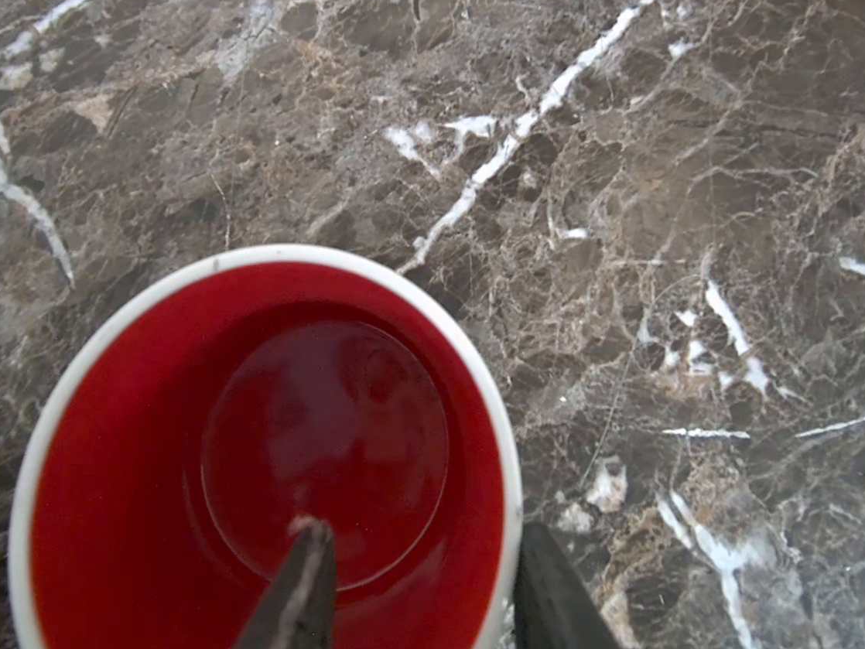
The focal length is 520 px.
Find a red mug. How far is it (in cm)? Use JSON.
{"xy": [122, 532], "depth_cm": 10.3}
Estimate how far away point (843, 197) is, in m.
0.206
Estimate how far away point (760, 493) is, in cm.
17.3
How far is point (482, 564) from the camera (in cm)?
9.6
